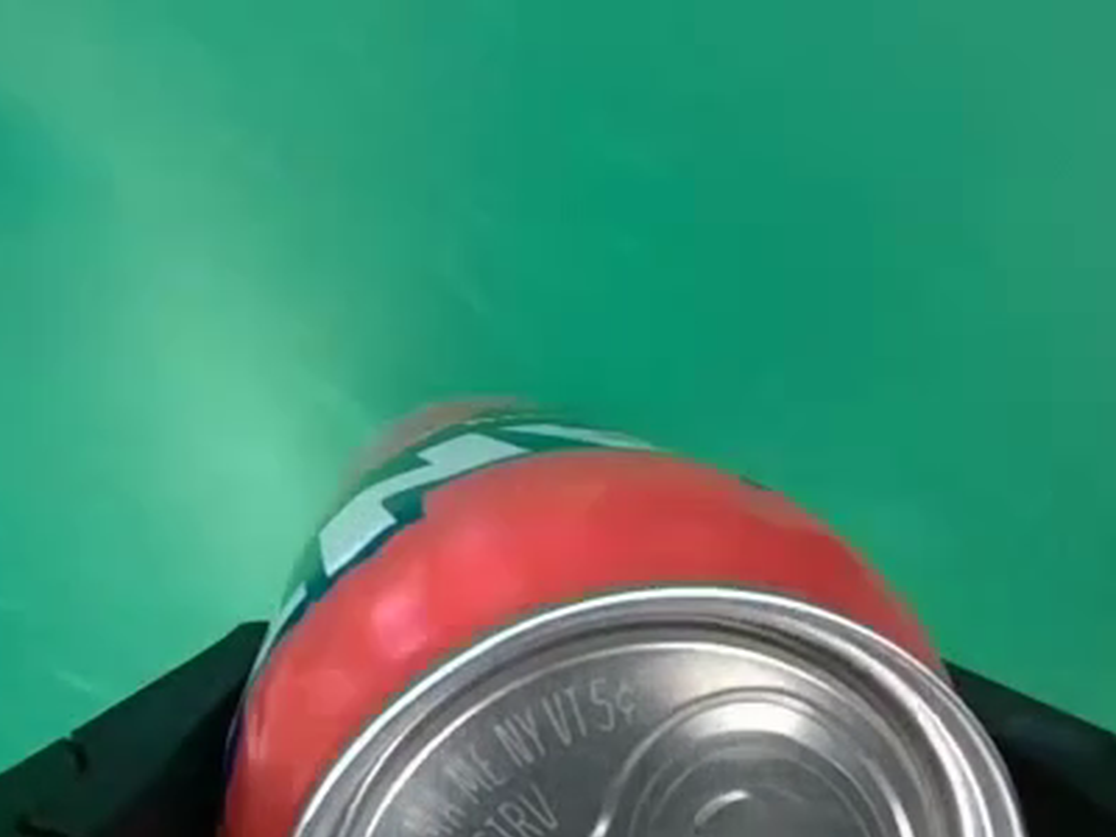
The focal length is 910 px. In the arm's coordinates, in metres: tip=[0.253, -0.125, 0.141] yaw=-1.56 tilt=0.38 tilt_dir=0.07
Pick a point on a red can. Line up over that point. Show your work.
Red can: at (598, 737)
Where the gripper would land: (563, 668)
Gap right in the picture ≈ -0.001 m
Gap up in the picture ≈ 0.002 m
Picture right, in the arm's axes = (cos(yaw), sin(yaw)) = (cos(-1.56), sin(-1.56)) = (0.011, -1.000)
Picture up, in the arm's axes = (-sin(yaw), cos(yaw)) = (1.000, 0.011)
Move = gap right × picture right + gap up × picture up = -0.001 × (0.011, -1.000) + 0.002 × (1.000, 0.011) = (0.002, 0.001) m
New position = tip + move = (0.253, -0.125) + (0.002, 0.001) = (0.255, -0.124) m
Distance to move = √(0.002² + 0.001²) = 0.002 m
Lined up already (within 0.02 m)? 0.002 < 0.02, so yes
